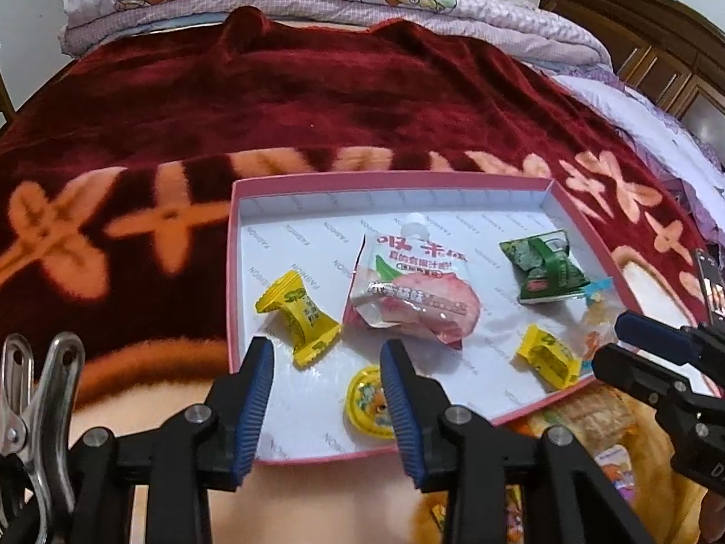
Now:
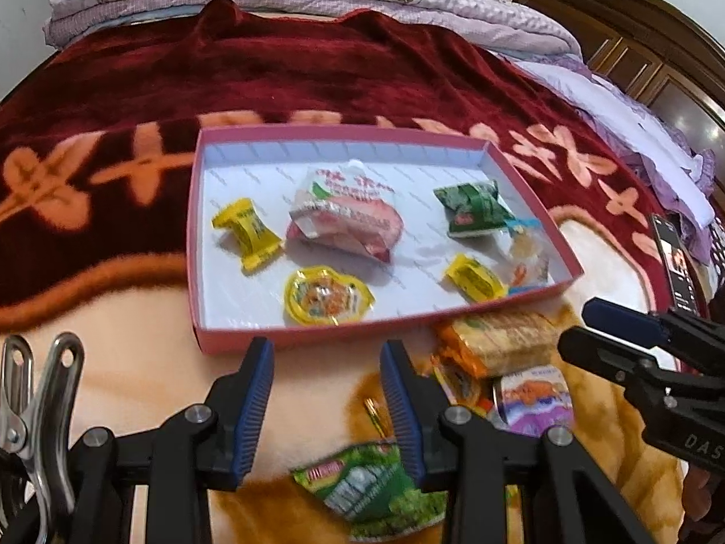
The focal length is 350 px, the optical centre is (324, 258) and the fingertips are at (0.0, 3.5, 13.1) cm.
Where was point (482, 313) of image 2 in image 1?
[559, 403]
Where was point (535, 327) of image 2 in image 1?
[607, 408]
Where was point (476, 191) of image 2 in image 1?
[550, 251]
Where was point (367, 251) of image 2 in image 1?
[438, 339]
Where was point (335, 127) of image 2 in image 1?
[390, 173]
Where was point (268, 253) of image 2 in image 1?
[324, 343]
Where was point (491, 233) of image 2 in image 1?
[564, 298]
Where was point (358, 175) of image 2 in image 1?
[424, 238]
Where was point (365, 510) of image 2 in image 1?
out of view
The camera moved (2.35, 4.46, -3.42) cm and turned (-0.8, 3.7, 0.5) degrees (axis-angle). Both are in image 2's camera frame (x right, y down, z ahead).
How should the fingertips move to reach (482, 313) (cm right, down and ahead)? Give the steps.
In image 1: (559, 403)
Lens distortion: too large to triangulate
Depth ≈ 19.7 cm
Right of the camera ≈ 9.7 cm
Down from the camera ≈ 3.4 cm
From the fingertips = (right, down, depth) − fingertips = (9.7, 3.4, 19.7) − (0.0, 3.5, 13.1) = (9.7, -0.1, 6.6) cm
Is that point where the fingertips would close? no
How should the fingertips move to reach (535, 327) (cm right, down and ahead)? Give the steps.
In image 1: (607, 408)
Lens distortion: too large to triangulate
Depth ≈ 19.0 cm
Right of the camera ≈ 13.4 cm
Down from the camera ≈ 4.4 cm
From the fingertips = (right, down, depth) − fingertips = (13.4, 4.4, 19.0) − (0.0, 3.5, 13.1) = (13.4, 0.9, 5.9) cm
Is that point where the fingertips would close? no
